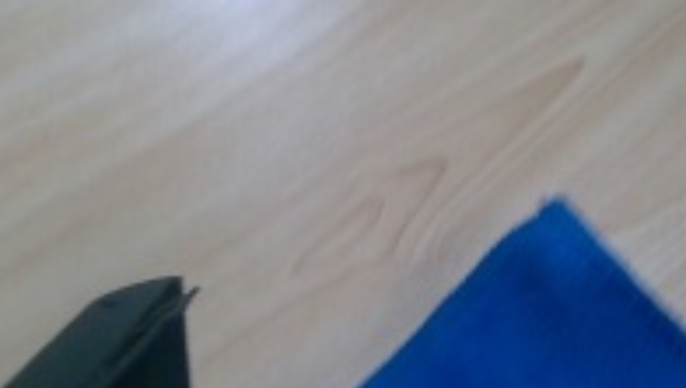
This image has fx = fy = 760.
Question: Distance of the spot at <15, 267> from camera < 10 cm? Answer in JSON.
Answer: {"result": false}

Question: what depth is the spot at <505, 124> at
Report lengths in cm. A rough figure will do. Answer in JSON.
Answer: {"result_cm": 25}

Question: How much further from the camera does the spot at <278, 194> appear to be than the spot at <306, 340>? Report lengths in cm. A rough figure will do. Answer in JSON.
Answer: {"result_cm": 3}

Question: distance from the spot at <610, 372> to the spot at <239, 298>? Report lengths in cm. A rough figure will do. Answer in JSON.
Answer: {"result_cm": 10}

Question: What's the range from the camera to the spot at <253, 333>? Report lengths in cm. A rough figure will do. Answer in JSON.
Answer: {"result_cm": 20}

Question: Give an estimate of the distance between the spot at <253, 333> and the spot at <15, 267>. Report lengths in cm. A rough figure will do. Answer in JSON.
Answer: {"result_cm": 7}

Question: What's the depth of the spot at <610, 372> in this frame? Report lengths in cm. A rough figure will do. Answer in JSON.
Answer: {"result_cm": 19}

